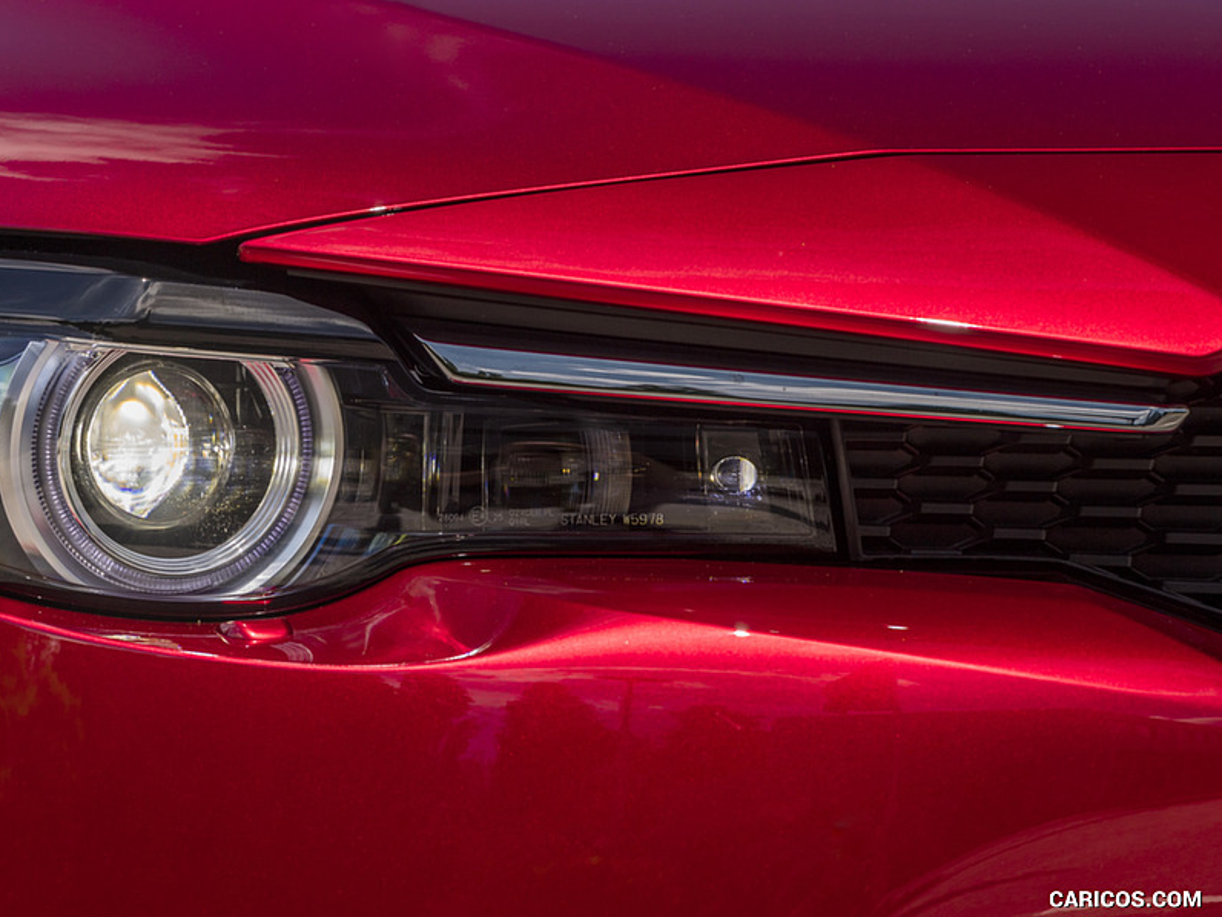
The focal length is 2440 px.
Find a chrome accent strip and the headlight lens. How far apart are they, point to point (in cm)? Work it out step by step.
Chrome accent strip: at (782, 387), depth ≈ 89.5 cm
Headlight lens: at (194, 435), depth ≈ 89.4 cm
Offset in the image plane ≈ 21.6 cm
Depth offset = 89.5 − 89.4 = 0.1 cm
Total distance = √(offset in the image plane² + depth offset²) = √(21.6² + 0.1²) = 21.6 cm
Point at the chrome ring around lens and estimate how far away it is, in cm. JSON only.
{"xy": [117, 562], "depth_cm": 88.9}
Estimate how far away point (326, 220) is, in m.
0.884
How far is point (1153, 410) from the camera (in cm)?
89.9
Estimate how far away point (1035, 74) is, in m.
0.957
